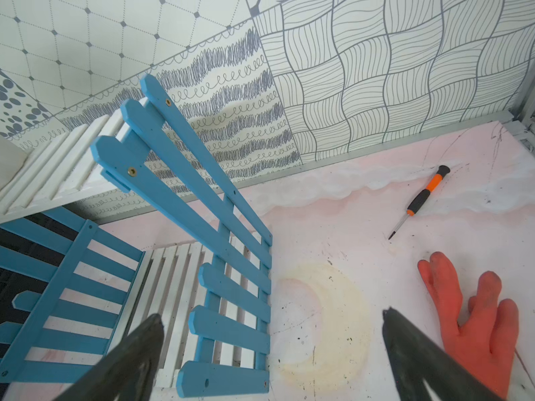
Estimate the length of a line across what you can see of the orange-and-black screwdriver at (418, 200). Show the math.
Actual span: about 14.2 cm
Edges: (388, 239), (446, 166)
Span in the image = sqrt((446 - 388)^2 + (239 - 166)^2) = 93 px
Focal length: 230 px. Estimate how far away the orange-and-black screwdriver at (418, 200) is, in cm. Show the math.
Depth = focal length * actual span / span in the image = 230 * 14.2 / 93 = 35.1 cm
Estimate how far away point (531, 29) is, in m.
0.312
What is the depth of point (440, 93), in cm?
38.1
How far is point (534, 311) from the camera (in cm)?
23.9
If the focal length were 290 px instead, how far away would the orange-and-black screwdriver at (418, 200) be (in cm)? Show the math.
Depth = focal length * actual span / span in the image = 290 * 14.2 / 93 = 44.3 cm
